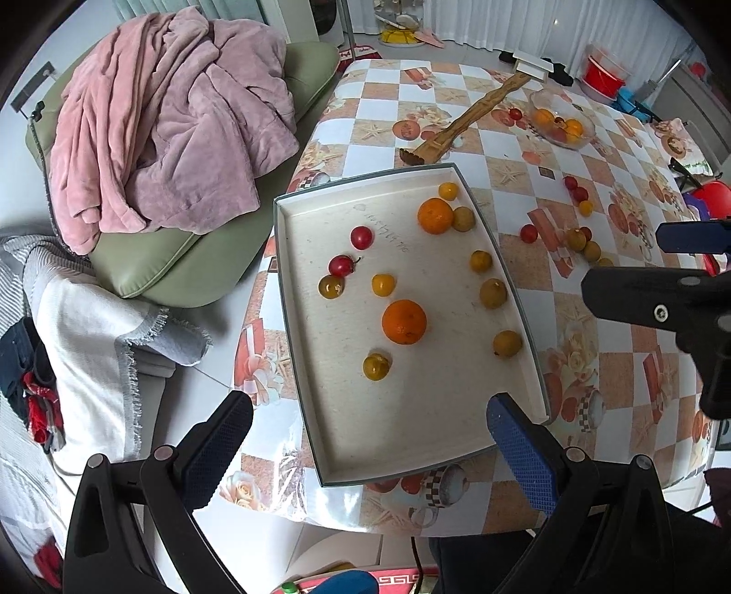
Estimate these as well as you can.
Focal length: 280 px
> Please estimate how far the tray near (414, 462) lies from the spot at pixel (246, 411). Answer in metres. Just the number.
0.184
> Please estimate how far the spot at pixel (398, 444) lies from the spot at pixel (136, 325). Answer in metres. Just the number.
0.622
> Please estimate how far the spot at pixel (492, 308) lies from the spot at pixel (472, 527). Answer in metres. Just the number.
0.224
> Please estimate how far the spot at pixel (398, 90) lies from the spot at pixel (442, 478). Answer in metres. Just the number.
0.567
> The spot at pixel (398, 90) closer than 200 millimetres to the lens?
nope
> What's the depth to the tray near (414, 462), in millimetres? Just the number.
226
